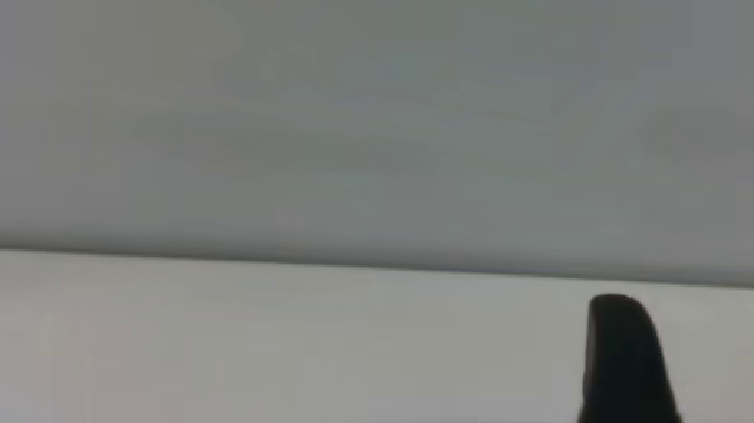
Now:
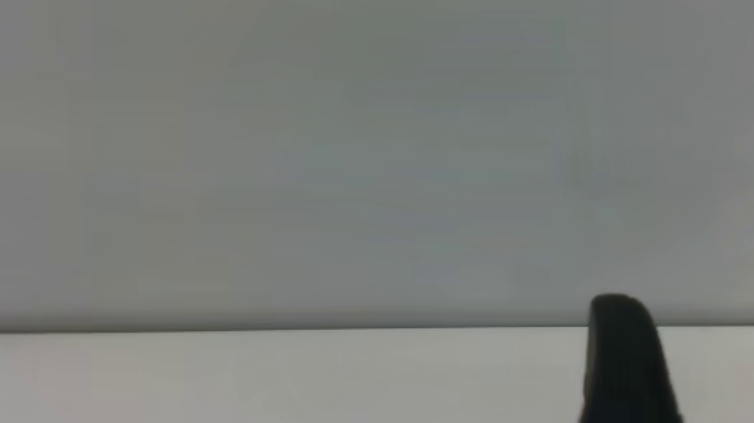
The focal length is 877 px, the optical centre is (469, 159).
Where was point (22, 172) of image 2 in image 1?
[145, 86]
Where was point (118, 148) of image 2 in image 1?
[242, 64]
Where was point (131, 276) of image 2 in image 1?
[250, 200]
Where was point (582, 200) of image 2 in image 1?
[733, 142]
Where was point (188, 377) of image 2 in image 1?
[306, 307]
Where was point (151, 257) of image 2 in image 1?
[271, 182]
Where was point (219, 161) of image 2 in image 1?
[343, 83]
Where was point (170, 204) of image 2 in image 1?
[292, 127]
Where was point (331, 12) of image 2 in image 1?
out of view
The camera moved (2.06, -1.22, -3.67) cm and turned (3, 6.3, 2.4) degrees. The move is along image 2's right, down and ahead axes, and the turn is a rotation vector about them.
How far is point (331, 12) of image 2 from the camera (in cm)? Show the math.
In image 1: out of view, so can't triangulate
Depth ≈ 41.5 cm
